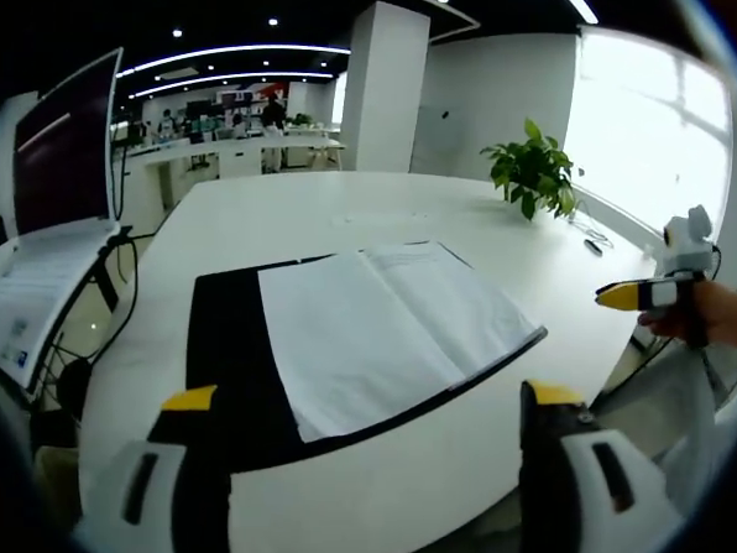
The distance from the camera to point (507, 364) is 0.3 m.
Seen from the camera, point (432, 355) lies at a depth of 0.3 m.
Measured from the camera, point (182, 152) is 1.9 m away.
